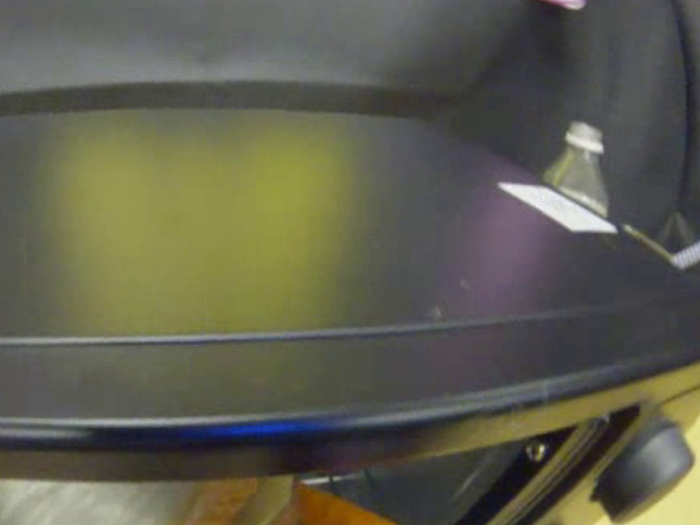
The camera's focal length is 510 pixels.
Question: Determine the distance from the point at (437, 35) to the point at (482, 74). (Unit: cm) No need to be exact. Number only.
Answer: 8

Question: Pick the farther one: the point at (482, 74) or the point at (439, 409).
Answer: point at (482, 74)

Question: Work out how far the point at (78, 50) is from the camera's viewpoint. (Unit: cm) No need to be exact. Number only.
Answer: 40

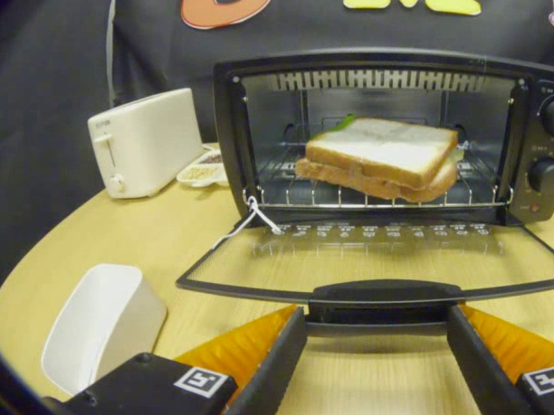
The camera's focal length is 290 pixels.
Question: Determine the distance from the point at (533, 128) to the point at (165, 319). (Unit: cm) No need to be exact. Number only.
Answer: 36

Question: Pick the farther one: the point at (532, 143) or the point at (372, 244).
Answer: point at (372, 244)

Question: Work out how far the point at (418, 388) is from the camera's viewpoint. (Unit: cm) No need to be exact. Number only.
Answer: 12

